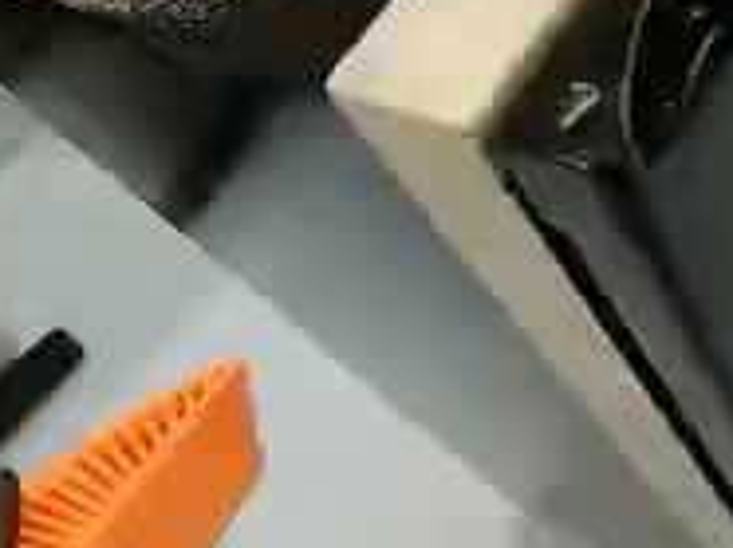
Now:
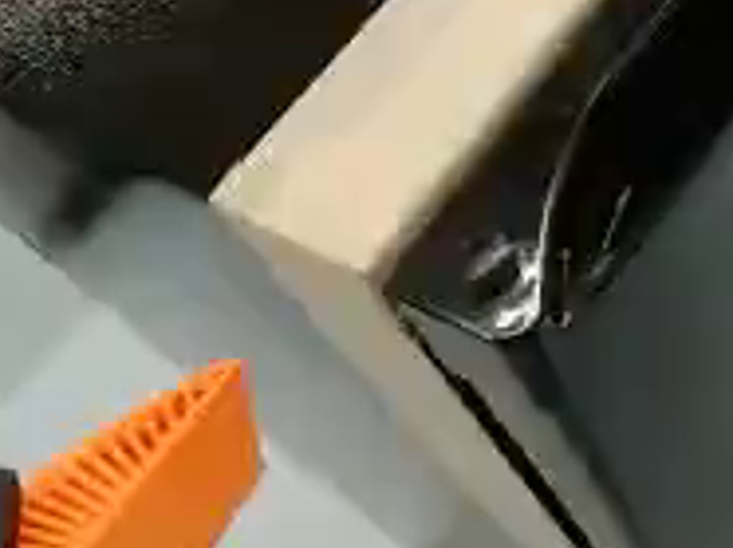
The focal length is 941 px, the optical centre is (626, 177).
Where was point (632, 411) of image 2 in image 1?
[719, 259]
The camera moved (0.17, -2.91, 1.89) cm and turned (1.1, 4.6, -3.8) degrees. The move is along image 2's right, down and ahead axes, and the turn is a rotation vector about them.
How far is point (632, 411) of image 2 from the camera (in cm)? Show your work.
Same point in image 1: (719, 259)
Lens distortion: small
Without the rotation = (719, 259) rotated by (-1.1, -4.6, 3.8) degrees = (637, 280)
Shift in y = 280 - 411 = -131 px
Pixels from centre = 280 - 177 = 103 px
Depth = (focal length * move down - pixels from centre * move ahead) / shift = (941 * (-2.91) - 103 * 1.89) / (-131) = (-2738.31 - 194.67) / (-131) = -2932.98 / (-131) = 22.4 cm
